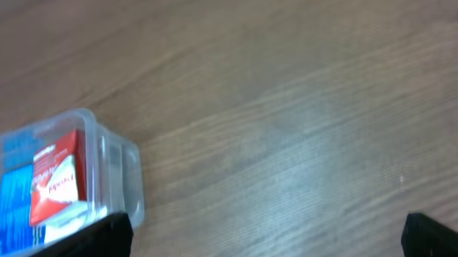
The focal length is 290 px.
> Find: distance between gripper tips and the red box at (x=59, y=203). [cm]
29.5 cm
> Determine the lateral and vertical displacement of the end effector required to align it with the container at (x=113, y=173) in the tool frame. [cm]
left by 16.2 cm, down by 10.4 cm
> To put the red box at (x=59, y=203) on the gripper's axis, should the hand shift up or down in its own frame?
down
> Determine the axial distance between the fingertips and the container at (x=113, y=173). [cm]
18.3 cm
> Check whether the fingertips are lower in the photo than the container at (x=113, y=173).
yes
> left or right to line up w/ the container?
left
